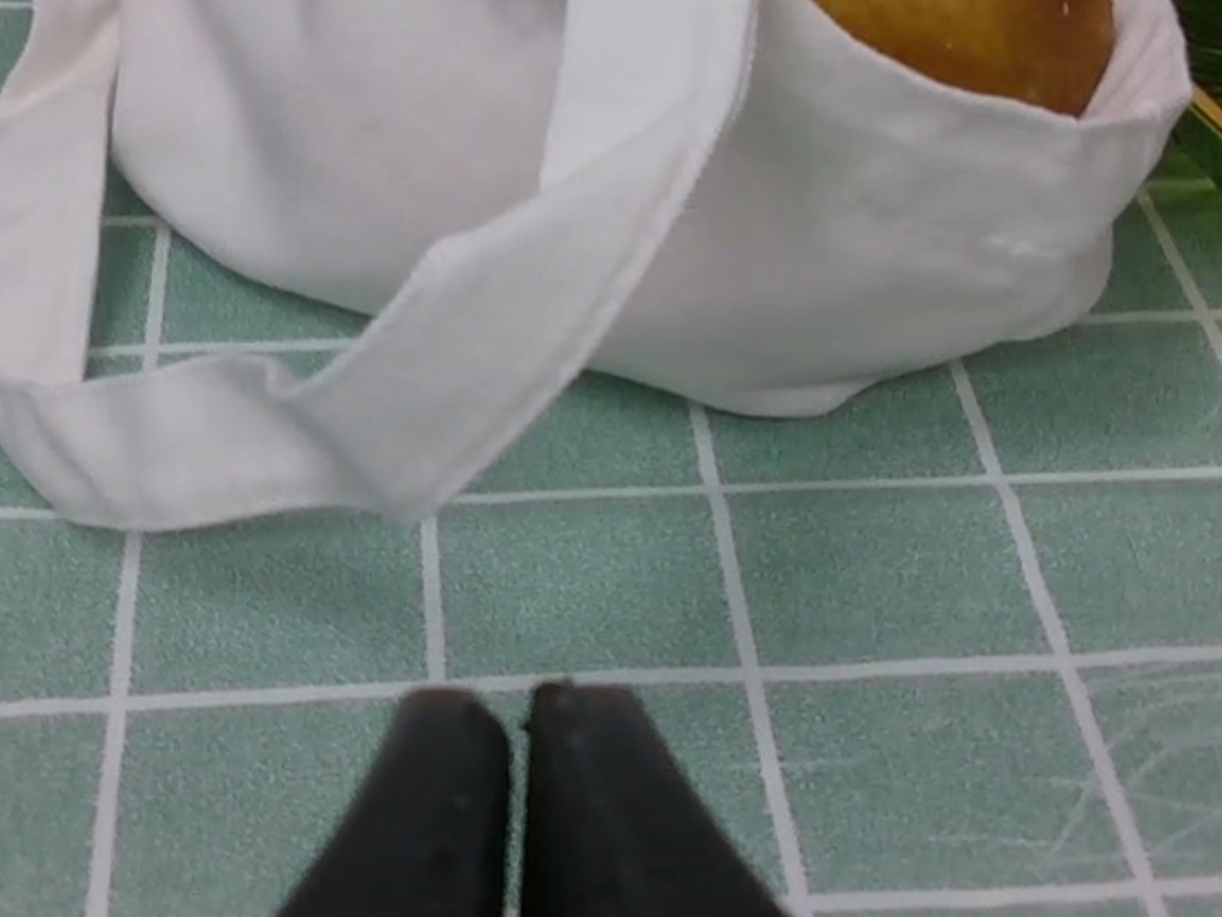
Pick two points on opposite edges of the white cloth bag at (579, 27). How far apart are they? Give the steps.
Physical span ~ 20.6 cm
Edges: (34, 27), (1179, 27)
Span in the image = 1179 - 34 = 1145 px
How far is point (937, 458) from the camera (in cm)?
33.1
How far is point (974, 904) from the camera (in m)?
0.27
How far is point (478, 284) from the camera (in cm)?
22.2
